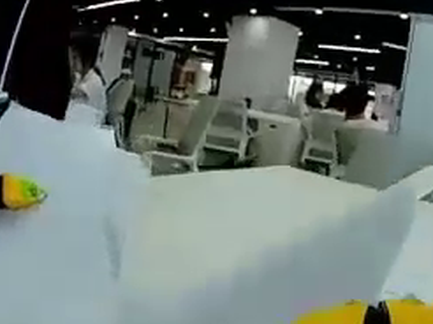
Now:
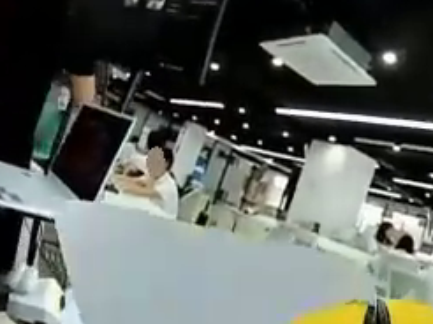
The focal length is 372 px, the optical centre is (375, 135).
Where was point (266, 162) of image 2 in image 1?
[190, 49]
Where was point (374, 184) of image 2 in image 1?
[299, 53]
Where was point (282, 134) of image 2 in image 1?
[202, 16]
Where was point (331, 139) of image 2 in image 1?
[252, 12]
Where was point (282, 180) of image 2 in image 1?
[208, 65]
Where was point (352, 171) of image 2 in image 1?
[276, 42]
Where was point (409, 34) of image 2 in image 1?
out of view
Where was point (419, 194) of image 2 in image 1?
[346, 59]
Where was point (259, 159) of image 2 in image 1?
[183, 47]
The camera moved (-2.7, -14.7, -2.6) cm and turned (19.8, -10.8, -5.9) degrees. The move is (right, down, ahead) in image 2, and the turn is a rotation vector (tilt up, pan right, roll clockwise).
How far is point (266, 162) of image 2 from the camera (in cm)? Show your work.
Same point in image 1: (190, 49)
Lens distortion: too large to triangulate
Depth by eye ≈ 508.0 cm
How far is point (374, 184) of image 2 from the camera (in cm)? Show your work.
Same point in image 1: (299, 53)
Lens distortion: small
With the camera's turn undone = (299, 53) rotated by (-19.8, 10.8, 5.9) degrees = (373, 180)
Shift in y = 180 − 184 = -4 px, too small to triangulate
Depth by eye ≈ 526.4 cm
